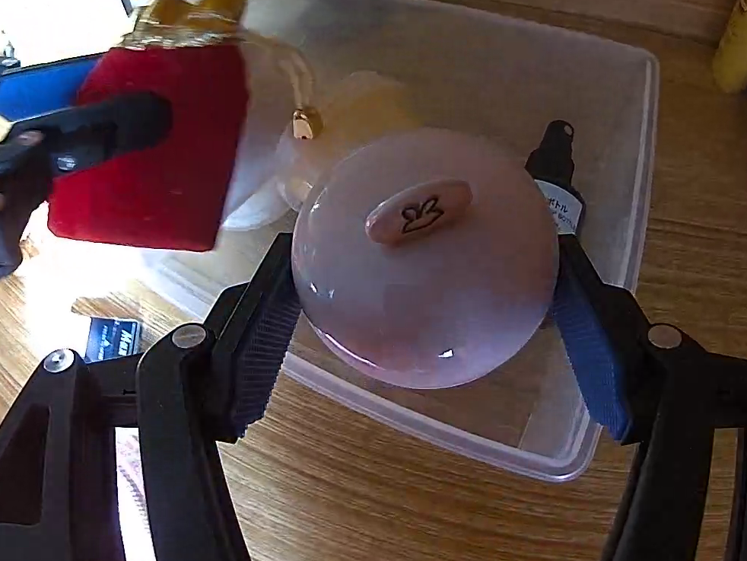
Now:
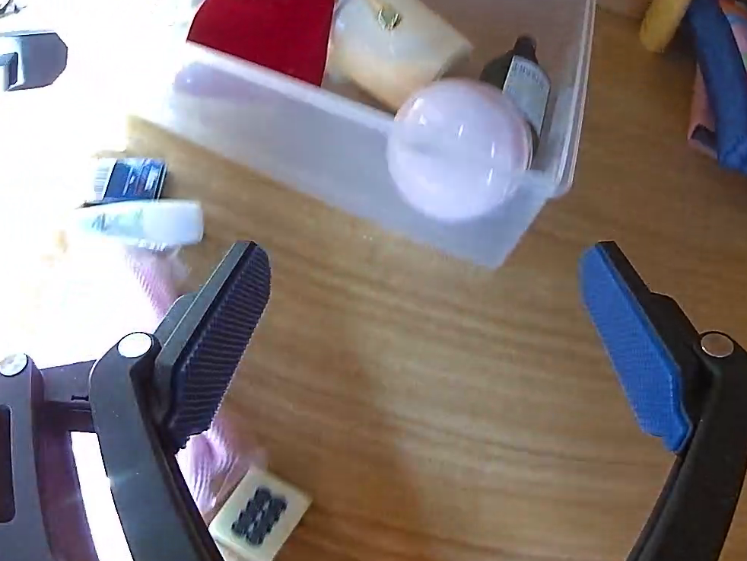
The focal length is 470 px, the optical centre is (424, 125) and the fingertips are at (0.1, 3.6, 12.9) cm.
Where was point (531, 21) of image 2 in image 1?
[567, 99]
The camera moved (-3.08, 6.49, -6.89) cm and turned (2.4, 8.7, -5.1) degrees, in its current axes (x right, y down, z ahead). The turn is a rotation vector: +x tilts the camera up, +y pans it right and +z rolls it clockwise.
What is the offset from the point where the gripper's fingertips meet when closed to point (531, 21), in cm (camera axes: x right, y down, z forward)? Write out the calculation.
Match in image 1: (567, 99)
Lens distortion: small
Without the rotation = (567, 99) rotated by (-2.4, -8.7, 5.1) degrees = (493, 129)
Shift in y = 129 − 21 = 108 px
Pixels from centre = 129 − 125 = 4 px
Depth = (focal length × move down − pixels from centre × move ahead) ÷ shift = (470 × 6.49 − 4 × (-6.89)) ÷ 108 = (3050.3 − (-27.56)) ÷ 108 = 3077.86 ÷ 108 = 28.5 cm
Right of the camera ≈ 6.7 cm
Down from the camera ≈ -6.5 cm
Offset = (right, down, depth) − fingertips = (6.7, -6.5, 28.5) − (0.1, 3.6, 12.9) = (6.6, -10.1, 15.6) cm
Is that point where the fingertips would close? no
